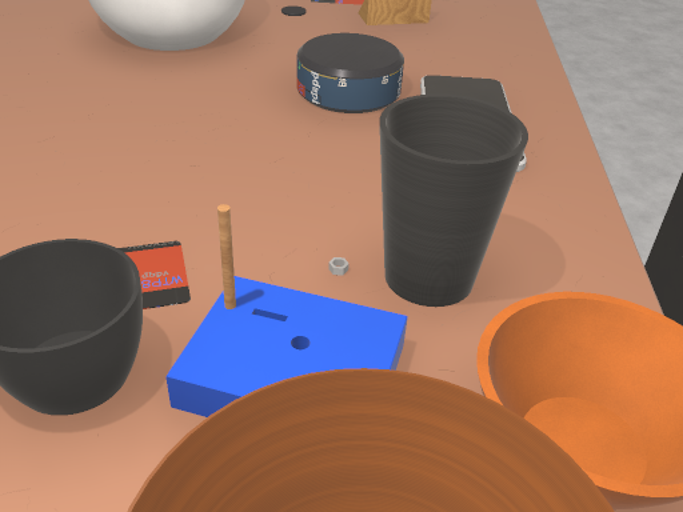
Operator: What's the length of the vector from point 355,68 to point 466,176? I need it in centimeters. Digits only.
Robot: 24.4
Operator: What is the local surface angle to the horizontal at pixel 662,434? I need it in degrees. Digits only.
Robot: 59
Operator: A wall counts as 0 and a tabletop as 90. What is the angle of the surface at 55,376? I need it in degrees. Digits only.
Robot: 6
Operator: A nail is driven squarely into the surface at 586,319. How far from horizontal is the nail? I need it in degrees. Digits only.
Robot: 24
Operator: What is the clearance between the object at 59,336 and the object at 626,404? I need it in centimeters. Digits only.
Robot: 14.1
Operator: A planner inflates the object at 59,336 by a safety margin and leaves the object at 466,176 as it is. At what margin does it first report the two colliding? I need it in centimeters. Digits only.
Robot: 12.2
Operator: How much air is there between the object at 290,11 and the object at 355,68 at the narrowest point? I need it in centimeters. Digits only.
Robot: 13.8
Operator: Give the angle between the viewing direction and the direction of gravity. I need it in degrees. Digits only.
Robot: 52
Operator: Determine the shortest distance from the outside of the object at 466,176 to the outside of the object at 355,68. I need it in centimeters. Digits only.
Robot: 16.7
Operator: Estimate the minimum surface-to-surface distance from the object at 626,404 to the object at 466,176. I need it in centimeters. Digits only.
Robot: 4.3
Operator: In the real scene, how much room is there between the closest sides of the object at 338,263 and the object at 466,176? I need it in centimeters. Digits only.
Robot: 2.0
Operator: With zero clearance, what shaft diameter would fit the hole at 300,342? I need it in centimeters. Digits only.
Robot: 0.9
